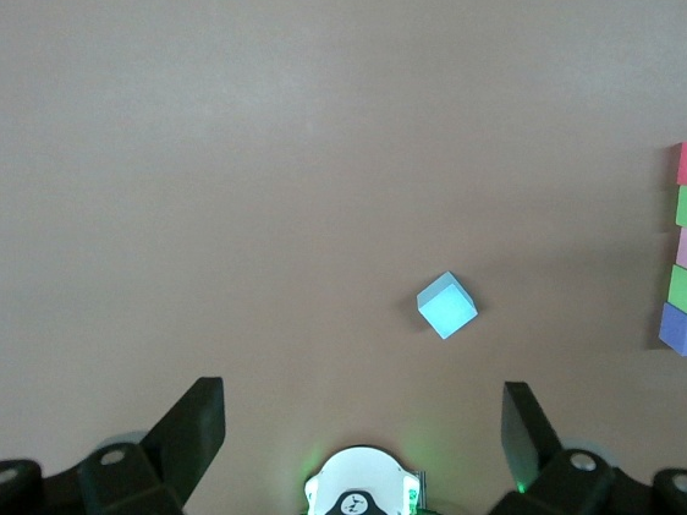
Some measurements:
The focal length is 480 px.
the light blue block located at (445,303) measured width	66 mm
